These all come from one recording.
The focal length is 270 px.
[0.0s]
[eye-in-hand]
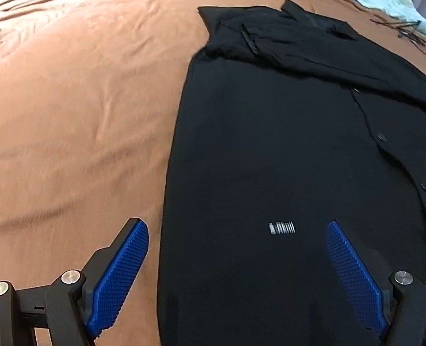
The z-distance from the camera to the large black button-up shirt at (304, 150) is 265mm.
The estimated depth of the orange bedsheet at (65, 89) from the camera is 272mm.
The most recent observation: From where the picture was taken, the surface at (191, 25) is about 411mm away.
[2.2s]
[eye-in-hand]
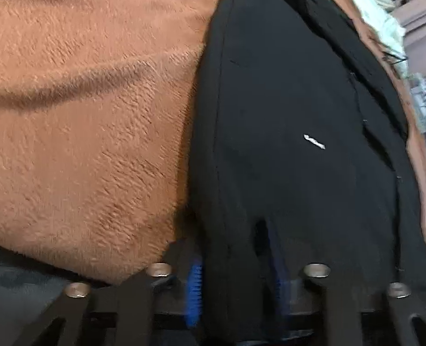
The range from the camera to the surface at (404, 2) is 1327mm.
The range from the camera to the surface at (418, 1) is 1125mm.
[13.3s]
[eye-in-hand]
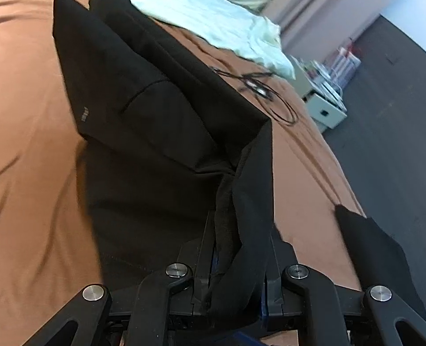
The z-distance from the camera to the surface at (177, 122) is 147mm.
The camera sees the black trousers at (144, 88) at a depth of 146mm.
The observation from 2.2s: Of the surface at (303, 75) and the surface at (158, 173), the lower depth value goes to the surface at (158, 173).
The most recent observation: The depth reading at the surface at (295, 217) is 582mm.
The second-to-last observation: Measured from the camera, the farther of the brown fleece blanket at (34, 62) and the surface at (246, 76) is the surface at (246, 76).
